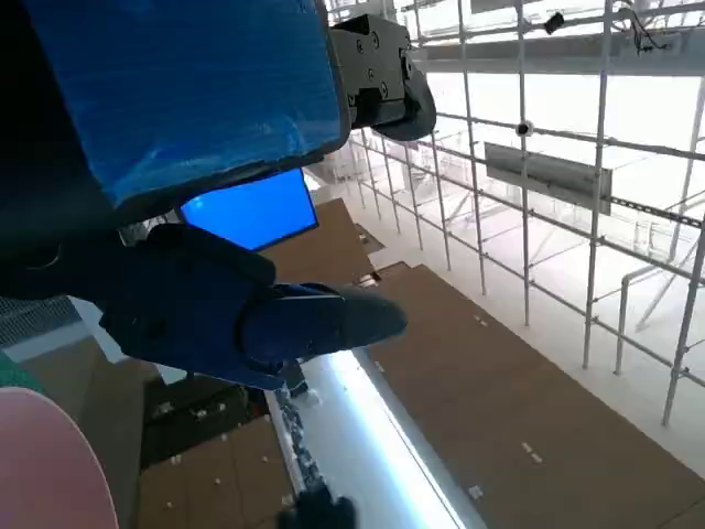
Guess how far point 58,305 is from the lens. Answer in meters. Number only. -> 0.997
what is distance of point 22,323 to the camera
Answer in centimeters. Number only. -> 98.4
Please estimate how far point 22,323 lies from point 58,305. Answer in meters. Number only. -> 0.086
